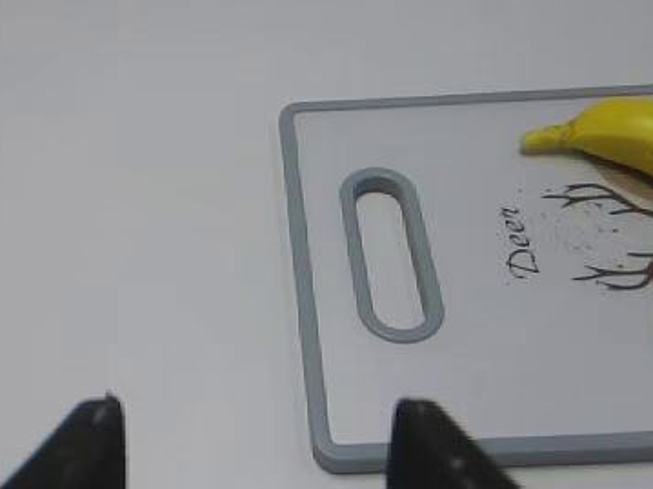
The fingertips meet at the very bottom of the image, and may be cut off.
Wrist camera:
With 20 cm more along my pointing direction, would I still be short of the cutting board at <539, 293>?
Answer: Yes.
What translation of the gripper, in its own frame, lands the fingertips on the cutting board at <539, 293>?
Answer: 13.8 cm right, 10.4 cm down, 28.5 cm forward.
